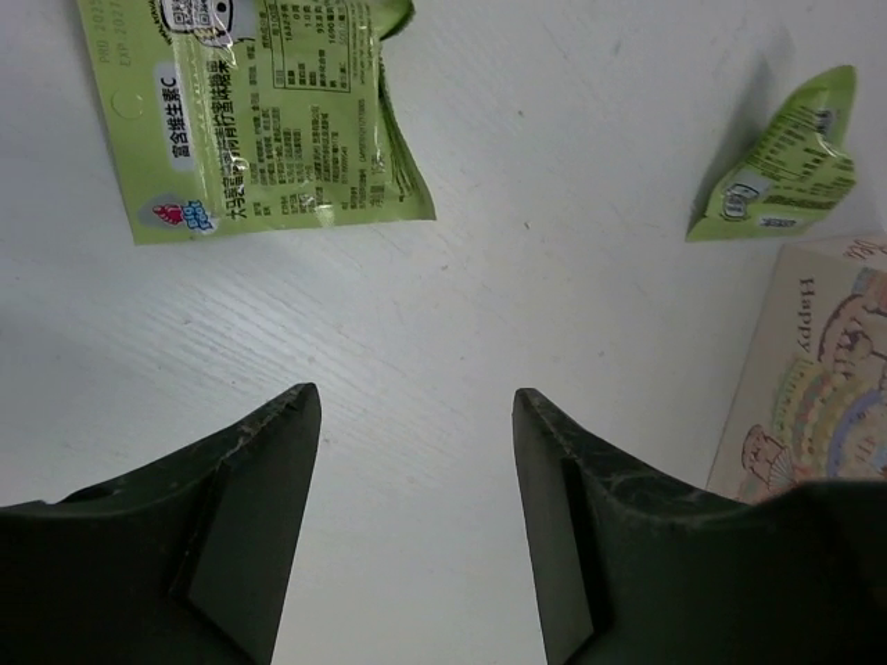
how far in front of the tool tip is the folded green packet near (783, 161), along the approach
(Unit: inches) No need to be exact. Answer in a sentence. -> The fingertips would draw level with the folded green packet near (783, 161) after a forward move of 6 inches.
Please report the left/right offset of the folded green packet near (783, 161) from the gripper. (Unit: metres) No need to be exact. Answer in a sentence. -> The left/right displacement of the folded green packet near (783, 161) relative to the tool tip is 0.17 metres to the right.
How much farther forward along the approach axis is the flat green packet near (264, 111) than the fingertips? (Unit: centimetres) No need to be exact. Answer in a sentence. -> The gripper's remaining advance to be level with the flat green packet near (264, 111) is 8 centimetres.
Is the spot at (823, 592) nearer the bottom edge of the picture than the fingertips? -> Yes.
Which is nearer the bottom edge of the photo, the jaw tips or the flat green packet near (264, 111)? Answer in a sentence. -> The jaw tips are closer to the bottom edge than the flat green packet near (264, 111).
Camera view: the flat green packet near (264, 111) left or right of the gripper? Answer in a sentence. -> Relative to my fingers, the flat green packet near (264, 111) is on my left.
